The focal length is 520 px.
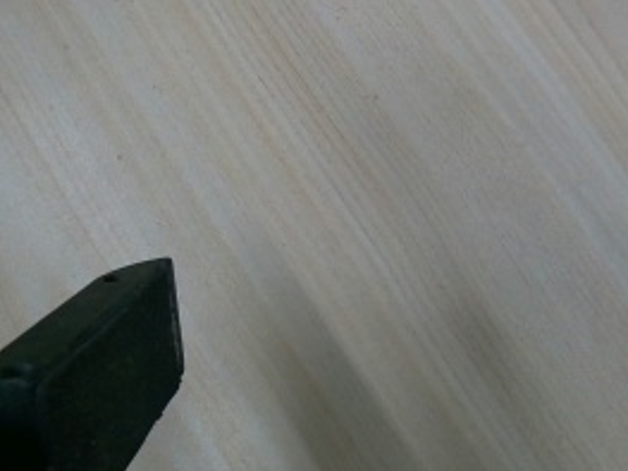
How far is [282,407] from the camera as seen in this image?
0.13m

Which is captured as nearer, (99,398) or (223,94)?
(99,398)

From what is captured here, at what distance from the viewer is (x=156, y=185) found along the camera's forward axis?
0.14 meters

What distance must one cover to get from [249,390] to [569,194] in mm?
99

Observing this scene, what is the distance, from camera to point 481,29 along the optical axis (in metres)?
0.14

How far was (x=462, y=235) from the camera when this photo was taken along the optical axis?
135 millimetres

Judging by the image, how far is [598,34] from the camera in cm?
14.1

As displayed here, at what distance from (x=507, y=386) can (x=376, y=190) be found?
2.43 inches

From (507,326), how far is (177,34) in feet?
0.39

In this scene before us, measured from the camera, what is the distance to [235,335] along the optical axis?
13.5cm

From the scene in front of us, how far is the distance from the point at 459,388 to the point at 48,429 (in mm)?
97

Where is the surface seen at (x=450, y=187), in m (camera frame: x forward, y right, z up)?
(0.137, 0.037, 0.013)

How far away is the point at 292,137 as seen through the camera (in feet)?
0.47

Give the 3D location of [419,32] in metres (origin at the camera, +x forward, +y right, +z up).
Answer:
(0.145, 0.030, 0.057)

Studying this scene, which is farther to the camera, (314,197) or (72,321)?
(314,197)

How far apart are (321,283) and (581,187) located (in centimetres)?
7.6

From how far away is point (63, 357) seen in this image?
0.06m

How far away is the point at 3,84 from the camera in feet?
0.49

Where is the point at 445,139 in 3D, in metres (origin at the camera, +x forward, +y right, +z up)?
(0.140, 0.036, 0.026)

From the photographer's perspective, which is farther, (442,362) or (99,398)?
(442,362)

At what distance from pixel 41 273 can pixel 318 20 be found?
0.10m
